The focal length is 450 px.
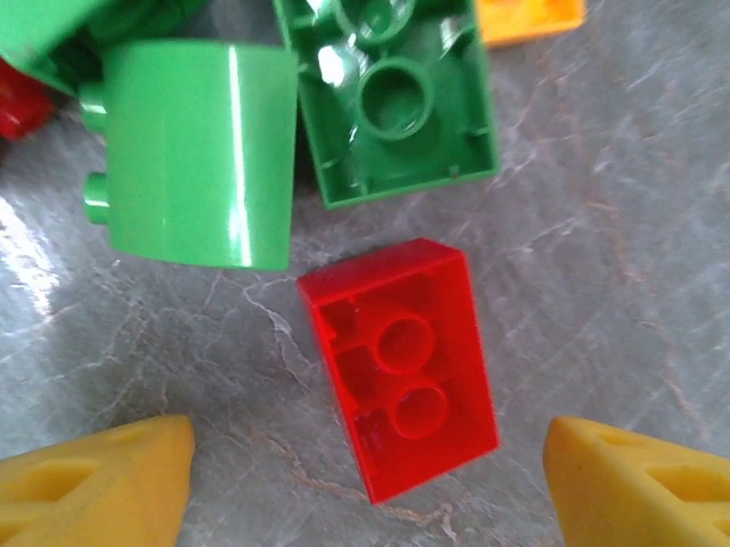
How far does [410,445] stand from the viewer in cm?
9.8

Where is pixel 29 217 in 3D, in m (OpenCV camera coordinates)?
(-0.064, -0.010, 0.083)

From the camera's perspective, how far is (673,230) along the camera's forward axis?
13.6cm

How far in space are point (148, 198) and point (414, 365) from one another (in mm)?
57

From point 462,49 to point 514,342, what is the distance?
81 mm

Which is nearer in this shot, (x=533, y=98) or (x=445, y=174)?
(x=445, y=174)

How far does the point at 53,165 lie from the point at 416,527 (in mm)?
128

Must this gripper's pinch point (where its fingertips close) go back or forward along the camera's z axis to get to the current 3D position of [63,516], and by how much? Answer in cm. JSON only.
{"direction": "back", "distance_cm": 3.7}

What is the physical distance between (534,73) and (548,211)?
0.115ft

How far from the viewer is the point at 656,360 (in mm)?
146

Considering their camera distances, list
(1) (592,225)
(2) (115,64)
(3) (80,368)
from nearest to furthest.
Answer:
(2) (115,64)
(3) (80,368)
(1) (592,225)

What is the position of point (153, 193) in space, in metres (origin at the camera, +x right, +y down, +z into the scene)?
(-0.031, -0.011, 0.063)

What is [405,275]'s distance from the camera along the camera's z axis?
84 millimetres

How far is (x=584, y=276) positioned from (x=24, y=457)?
0.440ft

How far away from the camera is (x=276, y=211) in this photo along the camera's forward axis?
6.6 centimetres

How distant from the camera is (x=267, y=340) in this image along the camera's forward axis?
0.103 m

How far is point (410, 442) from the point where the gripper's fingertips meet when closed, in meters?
0.010

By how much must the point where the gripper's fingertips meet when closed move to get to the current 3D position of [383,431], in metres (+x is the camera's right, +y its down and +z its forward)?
(0.003, 0.000, 0.004)

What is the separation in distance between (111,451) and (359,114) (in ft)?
0.229

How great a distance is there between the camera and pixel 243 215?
6.3 centimetres

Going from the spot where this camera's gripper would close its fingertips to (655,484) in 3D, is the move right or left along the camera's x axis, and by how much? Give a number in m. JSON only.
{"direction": "right", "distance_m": 0.041}

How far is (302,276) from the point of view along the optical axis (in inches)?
4.00

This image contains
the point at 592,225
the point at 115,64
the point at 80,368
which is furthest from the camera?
the point at 592,225

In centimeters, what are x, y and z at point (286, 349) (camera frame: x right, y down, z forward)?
(-1.9, 1.9, 10.5)

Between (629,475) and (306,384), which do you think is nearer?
(629,475)

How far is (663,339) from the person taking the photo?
145 millimetres

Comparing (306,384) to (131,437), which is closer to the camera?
(131,437)
